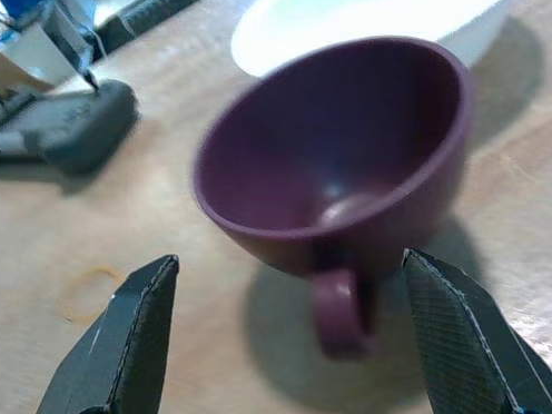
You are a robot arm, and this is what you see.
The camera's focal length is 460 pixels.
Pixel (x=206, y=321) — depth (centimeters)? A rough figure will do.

21cm.

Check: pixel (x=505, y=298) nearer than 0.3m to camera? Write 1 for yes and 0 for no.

1

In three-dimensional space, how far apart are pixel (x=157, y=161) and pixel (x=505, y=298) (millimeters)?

250mm.

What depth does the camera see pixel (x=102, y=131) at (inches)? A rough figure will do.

14in.

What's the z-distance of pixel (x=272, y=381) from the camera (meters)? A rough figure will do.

0.18m.

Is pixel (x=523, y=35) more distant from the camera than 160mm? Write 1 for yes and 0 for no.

1

